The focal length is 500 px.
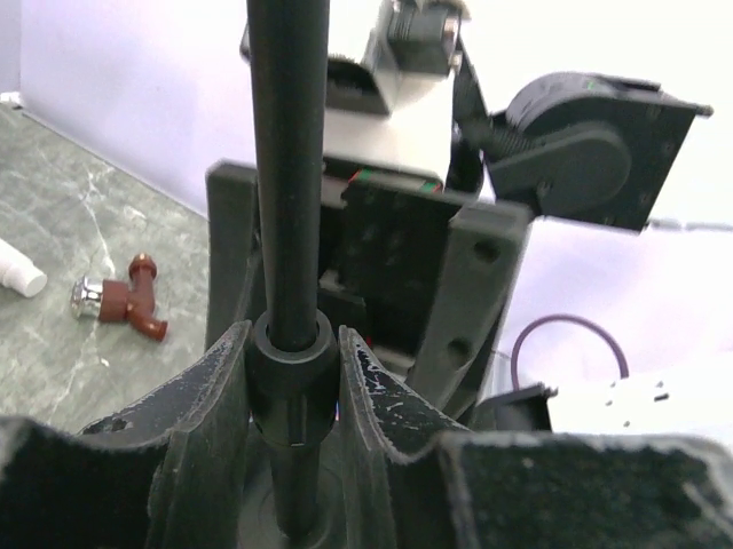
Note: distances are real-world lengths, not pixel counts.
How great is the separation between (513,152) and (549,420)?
20.7 cm

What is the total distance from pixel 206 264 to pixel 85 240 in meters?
0.130

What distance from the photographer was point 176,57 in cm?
59.8

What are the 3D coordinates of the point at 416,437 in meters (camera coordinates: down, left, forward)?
(0.024, -0.007, 0.072)

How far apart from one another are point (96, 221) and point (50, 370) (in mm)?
214

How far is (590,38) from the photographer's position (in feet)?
1.598

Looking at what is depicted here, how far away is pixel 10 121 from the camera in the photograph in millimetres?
599

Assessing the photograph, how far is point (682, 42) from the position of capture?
18.53 inches

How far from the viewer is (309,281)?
10.2 centimetres

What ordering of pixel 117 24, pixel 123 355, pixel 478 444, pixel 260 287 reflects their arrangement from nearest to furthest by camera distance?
pixel 478 444 < pixel 260 287 < pixel 123 355 < pixel 117 24

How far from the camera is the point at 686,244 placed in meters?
0.551

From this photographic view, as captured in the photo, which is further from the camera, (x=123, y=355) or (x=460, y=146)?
(x=123, y=355)

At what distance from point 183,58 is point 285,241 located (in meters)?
0.607

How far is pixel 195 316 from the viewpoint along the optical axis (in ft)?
1.600

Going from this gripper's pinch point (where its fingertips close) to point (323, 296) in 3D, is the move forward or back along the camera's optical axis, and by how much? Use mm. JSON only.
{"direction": "forward", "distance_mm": 51}

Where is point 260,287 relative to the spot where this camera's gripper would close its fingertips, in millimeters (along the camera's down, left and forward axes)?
(-14, 19, 31)

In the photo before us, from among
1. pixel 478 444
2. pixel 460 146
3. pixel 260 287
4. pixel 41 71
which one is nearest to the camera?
pixel 478 444

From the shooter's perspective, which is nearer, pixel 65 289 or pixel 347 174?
pixel 347 174

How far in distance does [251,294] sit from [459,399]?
3.33 inches

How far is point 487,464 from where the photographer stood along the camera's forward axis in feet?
0.109

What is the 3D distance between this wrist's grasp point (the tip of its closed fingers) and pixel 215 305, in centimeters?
5.1

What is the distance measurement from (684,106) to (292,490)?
0.682ft

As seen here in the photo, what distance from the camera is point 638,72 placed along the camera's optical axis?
0.488 meters

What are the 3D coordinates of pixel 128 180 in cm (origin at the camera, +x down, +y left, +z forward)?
(-12.3, 30.9, 61.5)

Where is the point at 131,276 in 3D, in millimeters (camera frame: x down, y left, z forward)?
(2, 235, 473)

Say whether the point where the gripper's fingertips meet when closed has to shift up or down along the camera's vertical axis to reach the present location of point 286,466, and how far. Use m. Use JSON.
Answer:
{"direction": "down", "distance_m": 0.036}

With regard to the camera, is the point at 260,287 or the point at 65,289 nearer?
the point at 260,287
